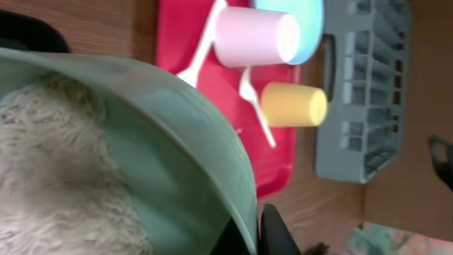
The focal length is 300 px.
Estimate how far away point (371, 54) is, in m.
0.60
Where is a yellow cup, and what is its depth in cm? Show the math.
Position in the image: (293, 103)
Edges: (260, 102), (326, 109)
Span in the image = √((326 - 260)² + (109 - 102)²) = 66 px
Real span ≈ 10.0 cm
Distance = focal length × real span / span in the image = 300 × 10.0 / 66 = 45.5 cm
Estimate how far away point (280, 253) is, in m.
0.06
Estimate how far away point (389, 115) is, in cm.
99.4
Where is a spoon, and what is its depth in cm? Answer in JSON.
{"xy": [218, 6], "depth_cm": 35.2}
